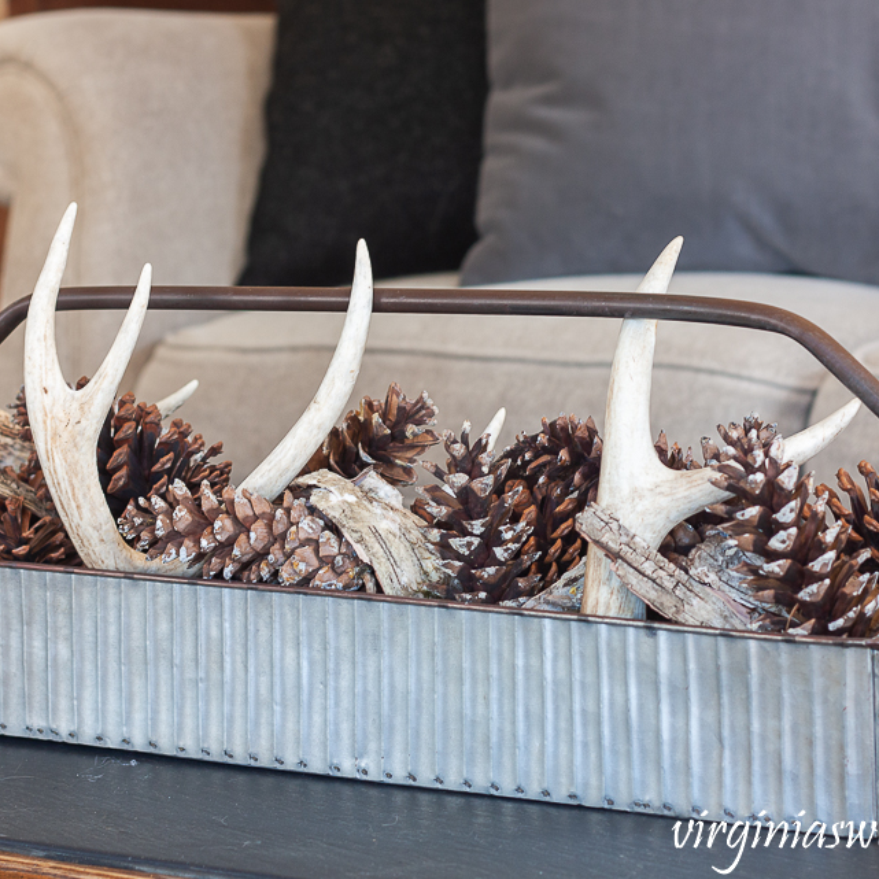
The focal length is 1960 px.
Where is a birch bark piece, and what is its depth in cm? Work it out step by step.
Location: (658, 576)
Endpoints: (578, 517), (745, 628)
Apparent size = sqrt((745 - 578)^2 + (628 - 517)^2) = 201 px
Physical size: about 8.6 cm
Distance from the camera = focal length * physical size / apparent size = 1960 * 8.6 / 201 = 83.9 cm
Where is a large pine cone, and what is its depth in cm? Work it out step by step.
Location: (243, 538)
Endpoints: (122, 513), (366, 568)
Apparent size = sqrt((366 - 122)^2 + (568 - 513)^2) = 250 px
Physical size: about 11.3 cm
Distance from the camera = focal length * physical size / apparent size = 1960 * 11.3 / 250 = 88.6 cm
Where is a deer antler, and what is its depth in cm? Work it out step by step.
Location: (642, 466)
Endpoints: (620, 615), (680, 239)
Apparent size = sqrt((680 - 620)^2 + (615 - 239)^2) = 381 px
Physical size: about 16.7 cm
Distance from the camera = focal length * physical size / apparent size = 1960 * 16.7 / 381 = 85.9 cm
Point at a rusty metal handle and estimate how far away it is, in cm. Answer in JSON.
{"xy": [512, 303], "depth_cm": 89.4}
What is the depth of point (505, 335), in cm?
162.2
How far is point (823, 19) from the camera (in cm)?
177.7
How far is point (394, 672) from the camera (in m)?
0.863
